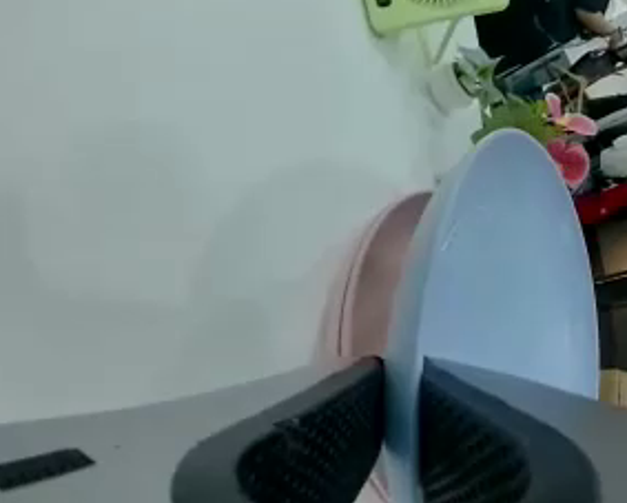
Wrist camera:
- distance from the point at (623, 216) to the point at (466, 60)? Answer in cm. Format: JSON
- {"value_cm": 357.0}
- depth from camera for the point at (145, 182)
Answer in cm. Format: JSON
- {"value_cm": 18.3}
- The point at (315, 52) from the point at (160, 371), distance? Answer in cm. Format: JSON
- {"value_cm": 26.6}
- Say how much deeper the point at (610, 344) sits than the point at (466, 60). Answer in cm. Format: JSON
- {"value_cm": 192.2}
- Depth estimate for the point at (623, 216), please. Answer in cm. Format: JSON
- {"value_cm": 244.1}
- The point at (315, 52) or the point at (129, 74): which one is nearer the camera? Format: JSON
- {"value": "point at (129, 74)"}
